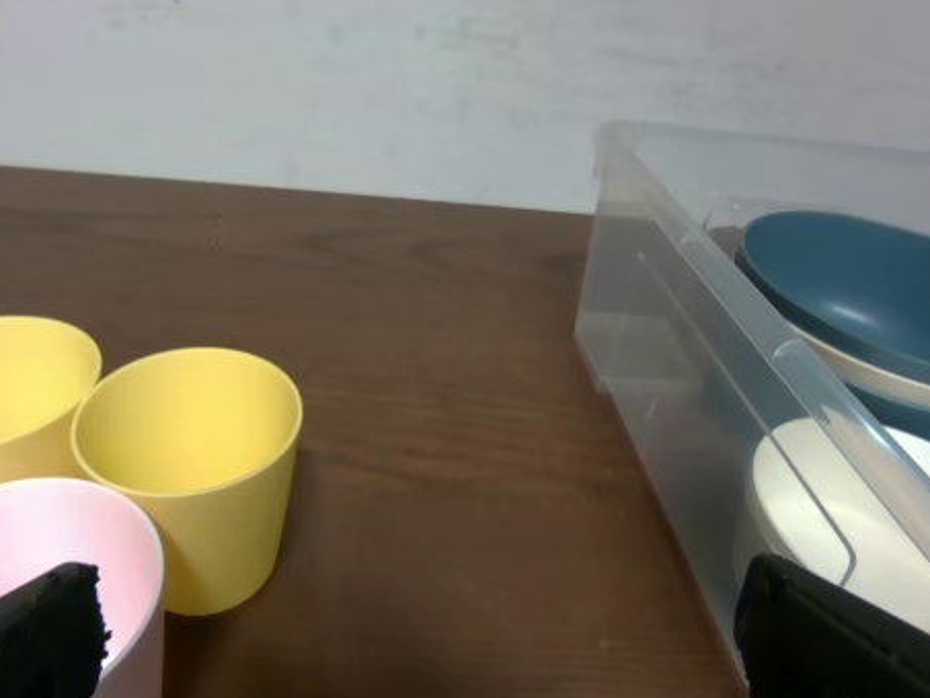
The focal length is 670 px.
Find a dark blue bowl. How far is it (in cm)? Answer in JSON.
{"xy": [887, 292], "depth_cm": 40.6}
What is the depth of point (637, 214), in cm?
33.5
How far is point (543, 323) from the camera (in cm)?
46.3
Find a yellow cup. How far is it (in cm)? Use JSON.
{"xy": [189, 419], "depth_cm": 27.4}
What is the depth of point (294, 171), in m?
0.59
